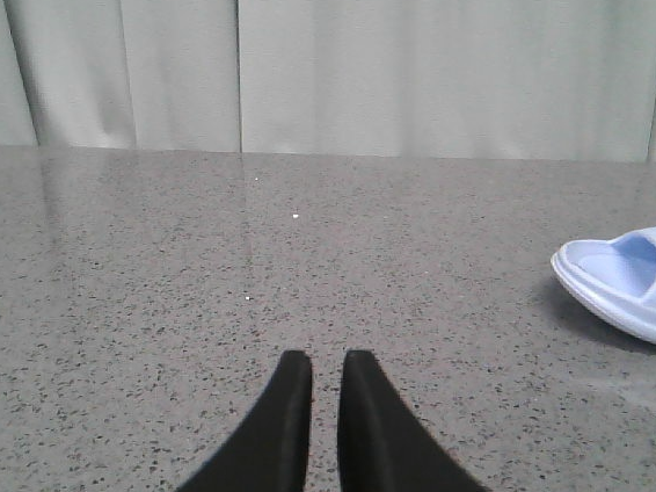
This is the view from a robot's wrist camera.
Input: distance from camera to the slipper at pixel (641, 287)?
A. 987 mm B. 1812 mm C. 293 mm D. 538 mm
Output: C
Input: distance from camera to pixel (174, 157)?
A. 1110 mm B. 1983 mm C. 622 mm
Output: C
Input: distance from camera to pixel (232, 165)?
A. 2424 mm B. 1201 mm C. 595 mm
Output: C
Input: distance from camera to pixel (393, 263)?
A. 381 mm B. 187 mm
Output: A
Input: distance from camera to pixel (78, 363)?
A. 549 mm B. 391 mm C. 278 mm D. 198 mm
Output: C
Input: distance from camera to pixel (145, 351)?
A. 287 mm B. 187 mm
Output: A
